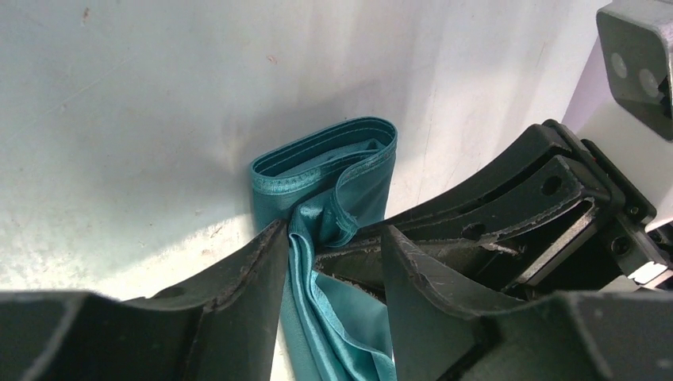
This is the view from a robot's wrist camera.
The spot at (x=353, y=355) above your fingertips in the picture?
no
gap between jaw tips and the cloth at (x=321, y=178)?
24 millimetres
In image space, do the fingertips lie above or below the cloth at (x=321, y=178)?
below
